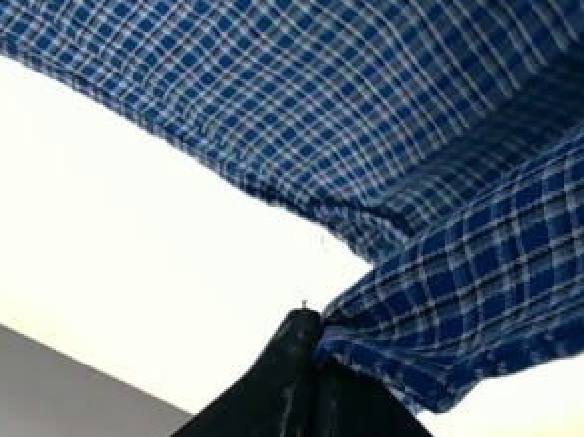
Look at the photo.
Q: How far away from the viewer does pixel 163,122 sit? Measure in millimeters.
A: 242 millimeters
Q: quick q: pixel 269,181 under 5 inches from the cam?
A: no
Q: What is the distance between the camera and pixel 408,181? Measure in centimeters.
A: 22.6 centimeters
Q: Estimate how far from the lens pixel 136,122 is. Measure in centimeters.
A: 24.5 centimeters
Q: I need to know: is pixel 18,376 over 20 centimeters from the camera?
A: yes
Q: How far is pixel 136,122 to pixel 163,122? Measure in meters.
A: 0.009 meters
